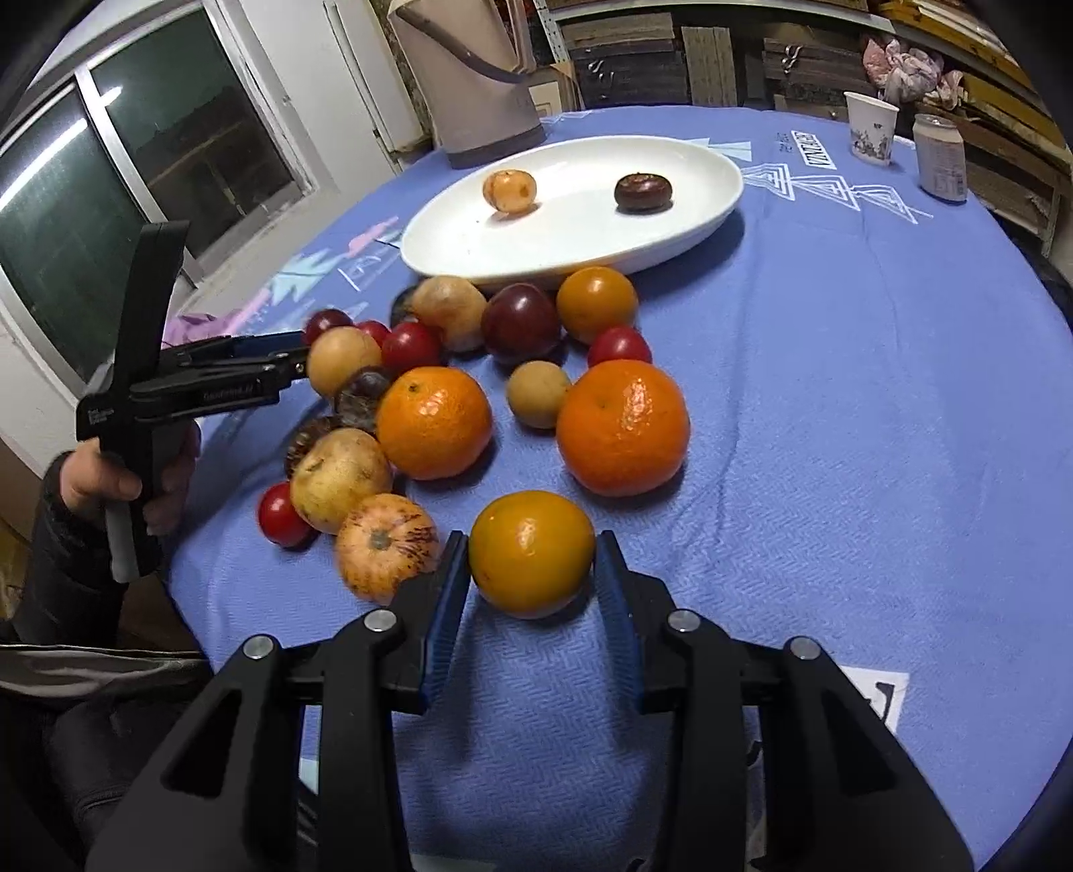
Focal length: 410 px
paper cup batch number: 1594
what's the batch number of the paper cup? 1594
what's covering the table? a blue patterned tablecloth
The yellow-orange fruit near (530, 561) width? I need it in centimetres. 3.4 centimetres.
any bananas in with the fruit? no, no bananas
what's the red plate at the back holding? the plate is white; it holds two small round items
